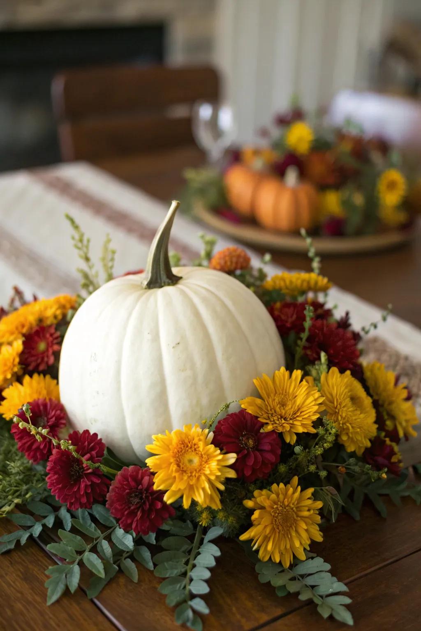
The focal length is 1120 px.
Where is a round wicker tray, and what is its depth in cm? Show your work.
Location: (298, 242)
Edges: (196, 216), (408, 240)
Span in the image = √((408 − 196)² + (240 − 216)²) = 213 px
True span ≈ 37.0 cm
Distance = focal length × true span / span in the image = 1120 × 37.0 / 213 = 194.6 cm
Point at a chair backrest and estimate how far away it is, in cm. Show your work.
Location: (127, 108)
Edges: (56, 121), (218, 90)
Span in the image = √((218 − 56)² + (121 − 90)²) = 165 px
True span ≈ 39.8 cm
Distance = focal length × true span / span in the image = 1120 × 39.8 / 165 = 270.2 cm
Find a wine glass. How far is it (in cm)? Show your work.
Location: (213, 128)
Edges: (209, 102), (216, 164)
Span in the image = √((216 − 209)² + (164 − 102)²) = 62 px
True span ≈ 12.5 cm
Distance = focal length × true span / span in the image = 1120 × 12.5 / 62 = 225.8 cm
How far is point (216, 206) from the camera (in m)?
2.04
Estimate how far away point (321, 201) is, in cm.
194.8
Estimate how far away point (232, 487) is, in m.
1.23
